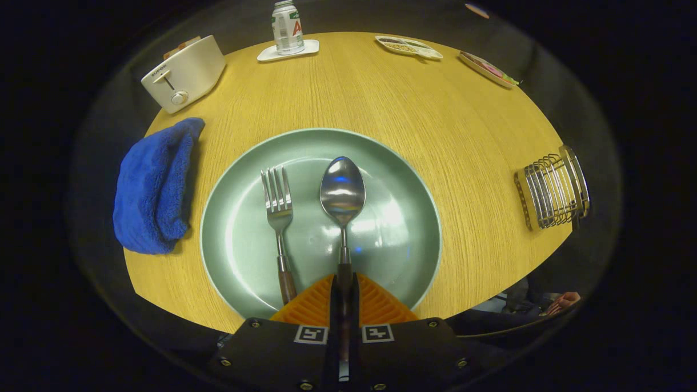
Q1. How far is the surface at <493, 210> from me, looking through this camera?
A) 17 cm B) 3 cm C) 9 cm D) 5 cm
A1. A

Q2. In this picture, how far from the camera is the plate at <403, 242>?
A) 9 cm B) 5 cm C) 3 cm D) 14 cm
A2. D

Q3. Give the depth of the fork at <278, 214> relative to the camera.
A) 15 cm B) 8 cm
A3. A

Q4. is the surface at <313, 244> behind the surface at <473, 103> depth-wise
A) Yes B) No
A4. B

Q5. the surface at <405, 101> further than 40 cm from cam
A) No B) Yes
A5. A

Q6. How much distance separates the camera from the spoon at <342, 190>?
A) 15 cm B) 7 cm C) 65 cm D) 31 cm
A6. A

Q7. Which is closer to the camera if you compare the surface at <325, 159> and the surface at <333, 272>?
A) the surface at <325, 159> B) the surface at <333, 272>
A7. B

Q8. What is the distance between the spoon at <342, 190> and the surface at <405, 101>, measured point to point?
A) 8 cm B) 12 cm C) 18 cm D) 6 cm
A8. C

